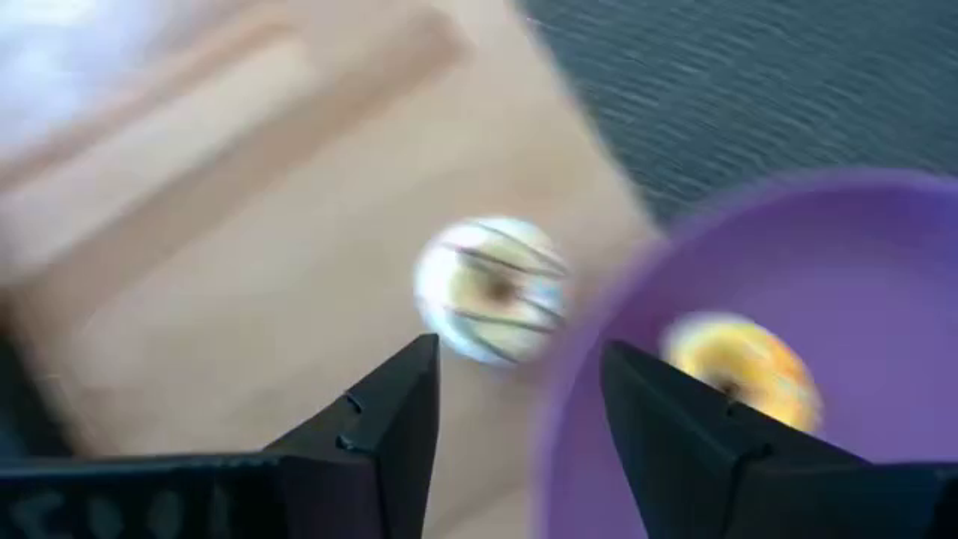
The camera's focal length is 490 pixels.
Gripper-to-purple plate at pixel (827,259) alignment offset, please.
1. 4.3 inches right, 0.1 inches up 2. 4.3 inches left, 0.1 inches up
=> 1
Measure how far the donut at pixel (490,268) is from the gripper's fingertips.
1. 2.7 inches 2. 1.5 inches
=> 1
What's the forward offset of the purple plate from the fingertips along the tool axis?
1. 1.3 inches 2. 2.5 inches 3. 0.6 inches
=> 2
